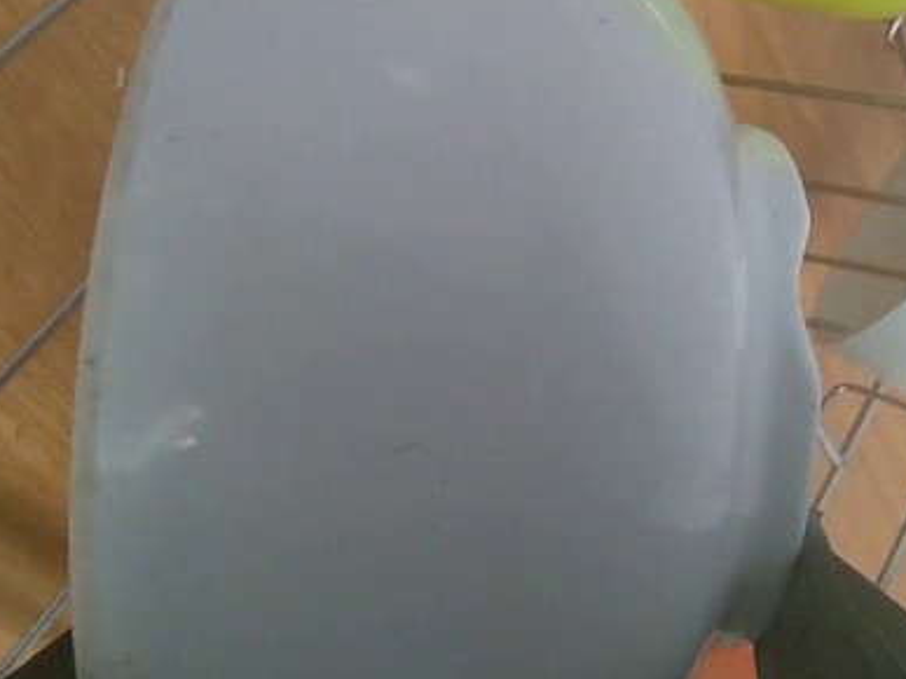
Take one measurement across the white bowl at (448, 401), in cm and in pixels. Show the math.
Physical span ~ 6.3 cm
Edge pixels: (85, 340), (804, 340)
Span in the image = 804 - 85 = 719 px
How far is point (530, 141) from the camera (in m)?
0.077
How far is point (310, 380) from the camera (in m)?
0.069
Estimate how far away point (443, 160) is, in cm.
7.4
